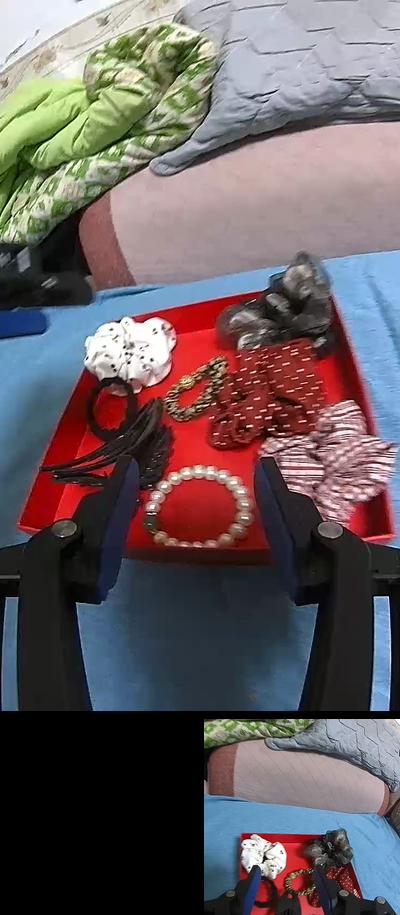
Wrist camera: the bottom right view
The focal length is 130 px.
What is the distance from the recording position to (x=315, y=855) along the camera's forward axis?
0.250 m

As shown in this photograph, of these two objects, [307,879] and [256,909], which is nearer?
[256,909]

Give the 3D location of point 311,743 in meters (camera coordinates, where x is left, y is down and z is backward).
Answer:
(-0.033, -0.211, -0.329)

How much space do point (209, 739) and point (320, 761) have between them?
0.337 meters

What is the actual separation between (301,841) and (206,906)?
24.7 centimetres

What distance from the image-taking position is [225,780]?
317mm

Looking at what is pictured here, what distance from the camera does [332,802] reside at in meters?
0.462

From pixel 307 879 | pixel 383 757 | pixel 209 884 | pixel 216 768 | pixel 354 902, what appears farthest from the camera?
pixel 383 757

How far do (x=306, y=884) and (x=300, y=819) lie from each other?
0.641ft

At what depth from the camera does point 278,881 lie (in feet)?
0.701

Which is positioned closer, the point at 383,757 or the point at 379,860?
the point at 379,860

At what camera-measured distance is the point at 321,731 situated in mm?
315

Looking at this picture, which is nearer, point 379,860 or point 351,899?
point 351,899

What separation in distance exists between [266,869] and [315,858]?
0.338 ft

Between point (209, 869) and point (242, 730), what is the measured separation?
345 mm

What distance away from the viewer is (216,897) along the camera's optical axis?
0.149 metres

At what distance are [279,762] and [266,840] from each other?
224 millimetres

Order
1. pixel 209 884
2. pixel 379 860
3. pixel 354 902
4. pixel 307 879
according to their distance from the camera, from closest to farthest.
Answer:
pixel 354 902 → pixel 209 884 → pixel 307 879 → pixel 379 860

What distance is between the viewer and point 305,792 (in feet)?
1.346

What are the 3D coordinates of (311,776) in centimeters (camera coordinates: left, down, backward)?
(-3.0, -12.6, -38.8)

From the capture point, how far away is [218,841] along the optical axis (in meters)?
0.227

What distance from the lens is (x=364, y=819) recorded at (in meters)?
0.511

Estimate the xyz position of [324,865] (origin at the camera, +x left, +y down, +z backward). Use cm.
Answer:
(-4.6, 9.5, -24.2)
